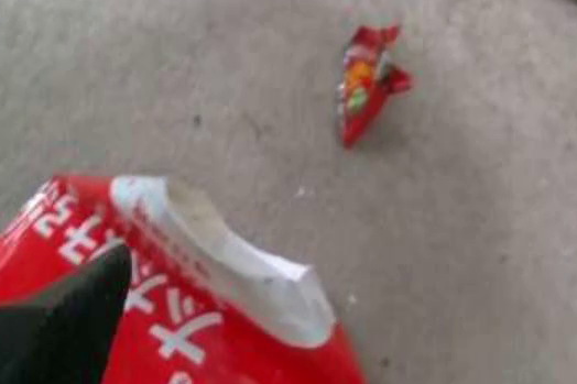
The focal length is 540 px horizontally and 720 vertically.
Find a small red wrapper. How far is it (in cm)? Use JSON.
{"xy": [373, 77], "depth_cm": 30.9}
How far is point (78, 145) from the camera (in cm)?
26.0
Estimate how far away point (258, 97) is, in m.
0.306
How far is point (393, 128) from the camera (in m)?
0.326
